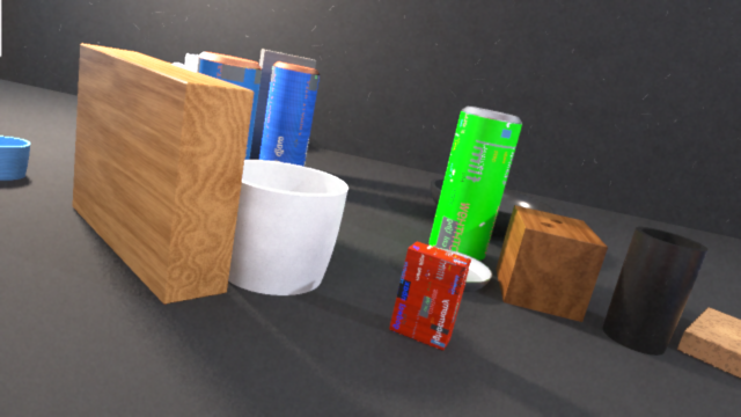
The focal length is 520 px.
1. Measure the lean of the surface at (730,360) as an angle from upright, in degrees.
0
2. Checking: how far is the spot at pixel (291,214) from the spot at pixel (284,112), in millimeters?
286
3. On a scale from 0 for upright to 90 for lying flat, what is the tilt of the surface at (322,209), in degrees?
1
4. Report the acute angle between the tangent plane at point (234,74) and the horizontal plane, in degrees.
90
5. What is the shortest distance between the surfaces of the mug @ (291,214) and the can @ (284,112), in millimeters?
177
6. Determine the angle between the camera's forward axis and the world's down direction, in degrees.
75
